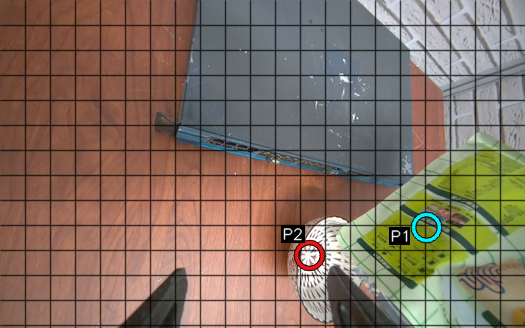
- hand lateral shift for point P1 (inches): right: 6.8
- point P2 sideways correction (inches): right: 2.8
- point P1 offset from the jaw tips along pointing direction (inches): 3.2
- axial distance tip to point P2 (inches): 4.5
